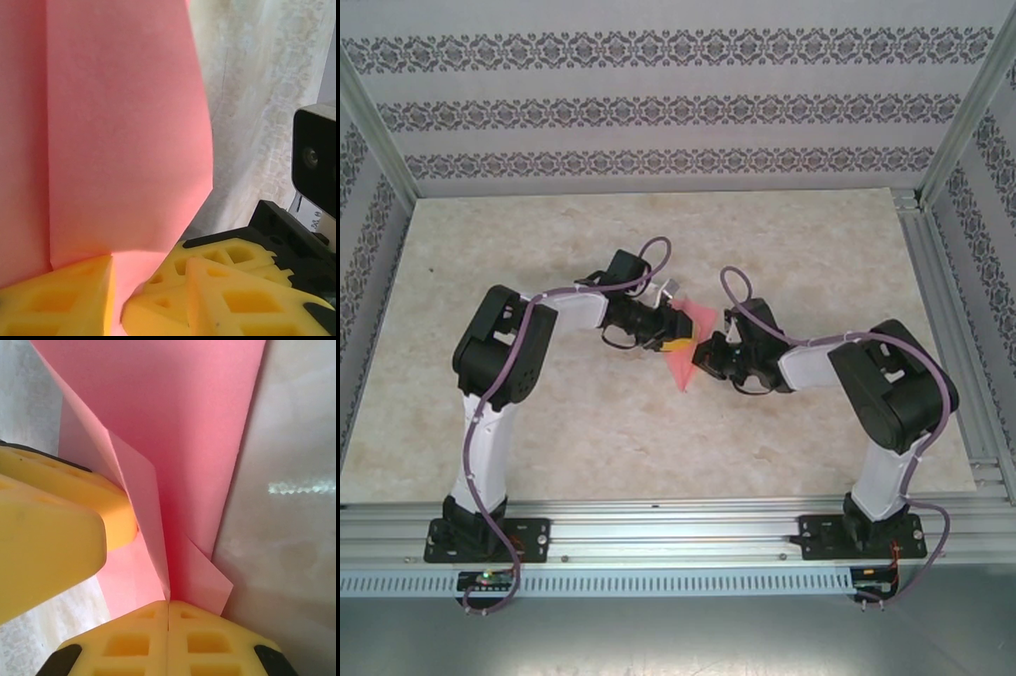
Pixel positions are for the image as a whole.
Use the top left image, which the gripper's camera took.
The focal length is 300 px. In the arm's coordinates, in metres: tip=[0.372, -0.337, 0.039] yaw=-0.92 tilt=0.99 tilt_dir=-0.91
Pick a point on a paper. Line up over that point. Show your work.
Paper: at (114, 128)
Going straight down, the gripper lands at: (138, 264)
Offset right in the image ≈ -0.001 m
Offset up in the image ≈ 0.045 m
Image right, in the arm's axes = (cos(yaw), sin(yaw)) = (cos(-0.92), sin(-0.92)) = (0.606, -0.796)
Image up, in the arm's axes = (-sin(yaw), cos(yaw)) = (0.796, 0.606)
Move = offset right * image right + offset up * image up = -0.001 * (0.606, -0.796) + 0.045 * (0.796, 0.606) = (0.035, 0.028) m
Target = tip + move = (0.372, -0.337) + (0.035, 0.028) = (0.407, -0.309) m
Distance to move = sqrt(0.035^2 + 0.028^2) = 0.045 m
Lined up before the move (within 0.02 m)? 0.045 >= 0.02, so no
